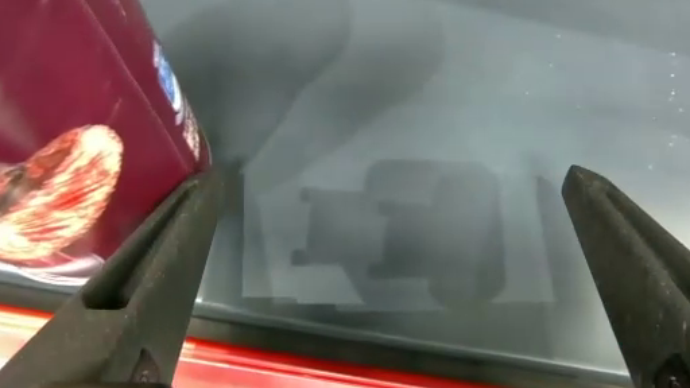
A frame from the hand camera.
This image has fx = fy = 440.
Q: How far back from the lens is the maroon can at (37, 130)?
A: around 7.0 cm
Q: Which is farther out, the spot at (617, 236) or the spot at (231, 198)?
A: the spot at (231, 198)
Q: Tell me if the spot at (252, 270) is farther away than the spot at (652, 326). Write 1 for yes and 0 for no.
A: 1
